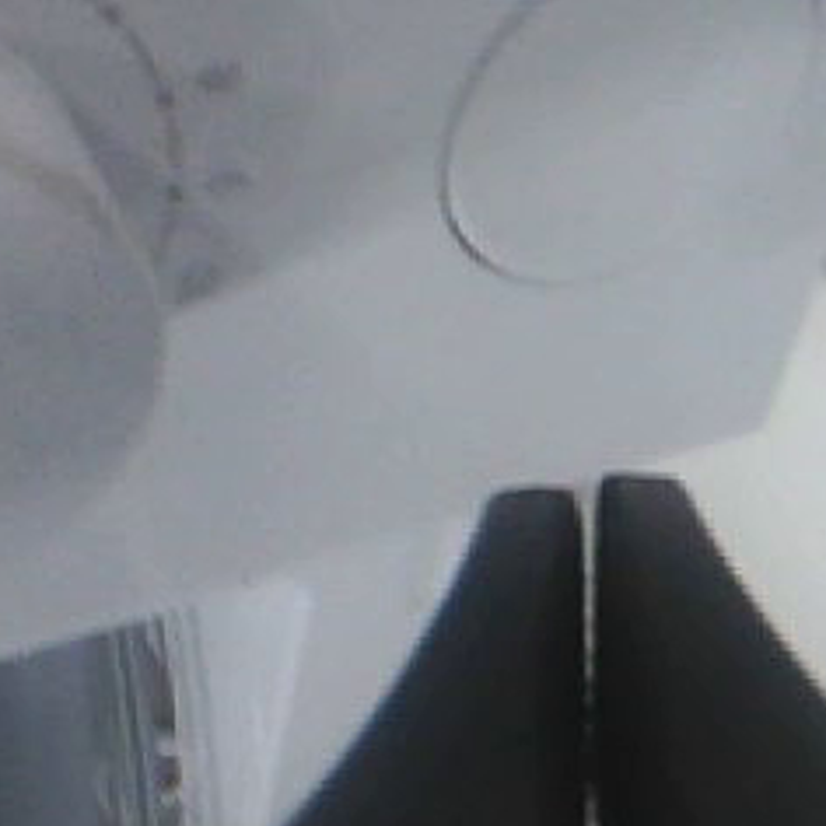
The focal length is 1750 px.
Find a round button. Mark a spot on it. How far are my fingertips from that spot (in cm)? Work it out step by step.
Where the fingertips would meet: at (552, 612), depth ~ 12.0 cm
Round button: at (628, 113), depth ~ 12.8 cm
Forward = object depth - fingertip depth = 12.8 - 12.0 = 0.8 cm
Right of the fingertips ~ 0.6 cm
Down from the fingertips ~ -3.4 cm
Total distance = sqrt(forward**2 + right**2 + down**2) = sqrt(0.8**2 + 0.6**2 + (-3.4)**2) = 3.5 cm
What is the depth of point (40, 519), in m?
0.105
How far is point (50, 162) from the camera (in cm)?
9.9
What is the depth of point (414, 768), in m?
0.081
